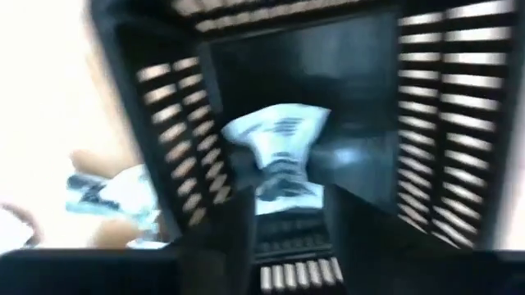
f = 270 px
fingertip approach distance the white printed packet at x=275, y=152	2.5 cm.
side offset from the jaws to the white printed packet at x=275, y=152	0.5 cm to the left.
